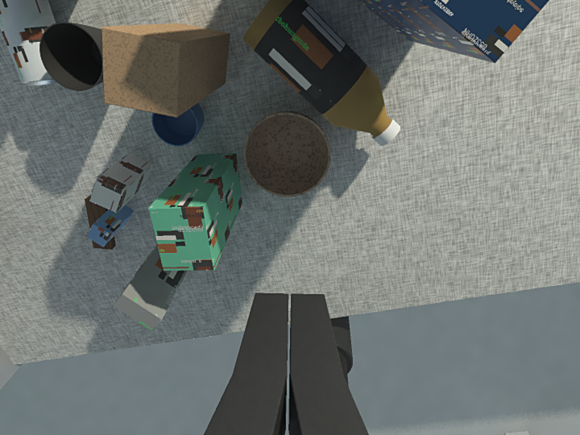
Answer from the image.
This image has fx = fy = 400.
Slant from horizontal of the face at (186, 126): 0 deg
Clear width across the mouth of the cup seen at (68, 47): 2.4 in
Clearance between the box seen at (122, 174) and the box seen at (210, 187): 2.3 in
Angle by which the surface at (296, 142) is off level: 0 deg
